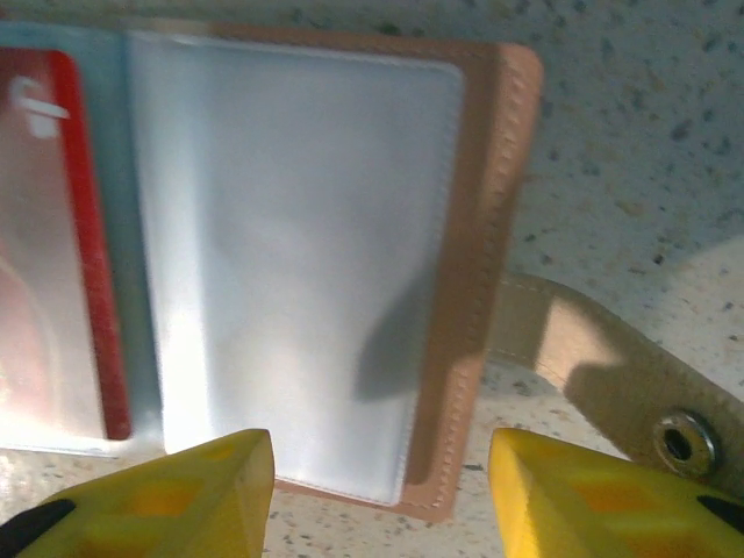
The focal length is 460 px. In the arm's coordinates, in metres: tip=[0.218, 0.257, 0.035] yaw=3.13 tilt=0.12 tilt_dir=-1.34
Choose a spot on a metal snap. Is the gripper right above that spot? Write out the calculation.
Metal snap: pixel (686, 442)
Spot straight below the gripper: (381, 425)
Error right in the image ~ 0.049 m
Error up in the image ~ 0.016 m, ignoring height (the point only appears below the landing spot because of the viewpoint)
Image right, in the arm's axes = (cos(yaw), sin(yaw)) = (cos(3.13), sin(3.13)) = (-1.000, 0.012)
Image up, in the arm's axes = (-sin(yaw), cos(yaw)) = (-0.012, -1.000)
Move = error right * image right + error up * image up = 0.049 * (-1.000, 0.012) + 0.016 * (-0.012, -1.000) = (-0.049, -0.015) m
Goal = tip + move = (0.218, 0.257) + (-0.049, -0.015) = (0.169, 0.242) m
Distance to move = sqrt((-0.049)**2 + (-0.015)**2) = 0.051 m
Lined up (within 0.02 m)? 0.051 >= 0.02, so no
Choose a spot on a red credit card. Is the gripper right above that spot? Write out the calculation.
Red credit card: pixel (87, 233)
Spot straight below the gripper: (381, 425)
Error right in the image ~ -0.058 m
Error up in the image ~ 0.044 m
Image right, in the arm's axes = (cos(yaw), sin(yaw)) = (cos(3.13), sin(3.13)) = (-1.000, 0.012)
Image up, in the arm's axes = (-sin(yaw), cos(yaw)) = (-0.012, -1.000)
Move = error right * image right + error up * image up = -0.058 * (-1.000, 0.012) + 0.044 * (-0.012, -1.000) = (0.057, -0.045) m
Goal = tip + move = (0.218, 0.257) + (0.057, -0.045) = (0.275, 0.212) m
Distance to move = sqrt(0.057**2 + (-0.045)**2) = 0.073 m
Lined up (within 0.02 m)? 0.073 >= 0.02, so no
